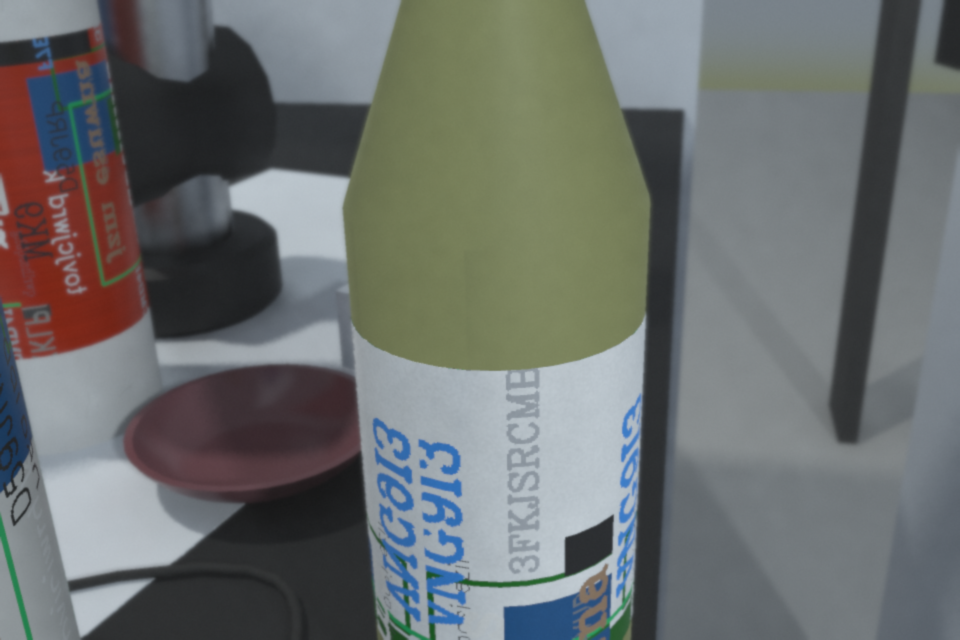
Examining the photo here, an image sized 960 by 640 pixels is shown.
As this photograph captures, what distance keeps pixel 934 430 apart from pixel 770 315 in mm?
1383

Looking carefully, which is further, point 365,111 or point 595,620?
point 365,111

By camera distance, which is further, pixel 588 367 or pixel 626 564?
pixel 626 564

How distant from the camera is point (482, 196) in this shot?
0.561 feet

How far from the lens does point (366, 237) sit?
0.183 metres

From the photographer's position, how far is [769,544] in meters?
1.506

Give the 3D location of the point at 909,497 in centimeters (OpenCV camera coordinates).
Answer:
(42.0, 17.4, 99.2)

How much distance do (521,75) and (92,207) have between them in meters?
0.239

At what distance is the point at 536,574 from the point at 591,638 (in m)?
0.025

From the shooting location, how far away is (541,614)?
20.4 centimetres

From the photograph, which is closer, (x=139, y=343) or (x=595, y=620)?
(x=595, y=620)

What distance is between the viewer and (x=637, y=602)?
0.296 m

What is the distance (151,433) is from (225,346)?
103mm

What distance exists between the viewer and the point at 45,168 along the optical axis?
34.3 cm

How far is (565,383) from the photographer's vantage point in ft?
0.605

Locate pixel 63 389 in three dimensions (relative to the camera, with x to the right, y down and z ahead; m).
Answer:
(-0.153, 0.026, 0.372)

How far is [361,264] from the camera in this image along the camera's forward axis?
18.7 cm

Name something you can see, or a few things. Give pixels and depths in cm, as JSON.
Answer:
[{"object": "bowl", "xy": [248, 433], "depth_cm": 38.3}]
